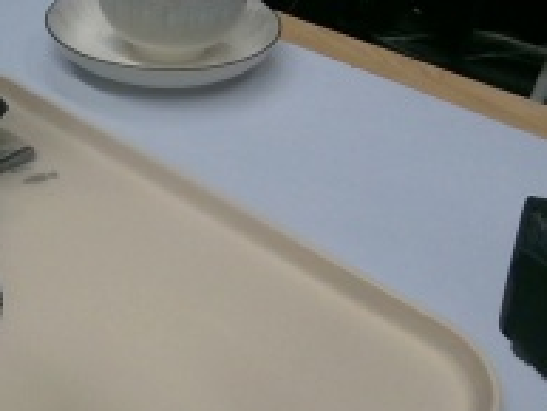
If you measured straight from the tray near [182, 327] to point [165, 406] with a ruler, what would you get? -> 4.1 cm
What's the depth to the tray near [182, 327]? -> 27.2 cm
what is distance of point [205, 43] to the camera -> 43.5 cm
Could you check which is nearer to the camera, point [372, 250] or point [432, 341]? -> Point [432, 341]
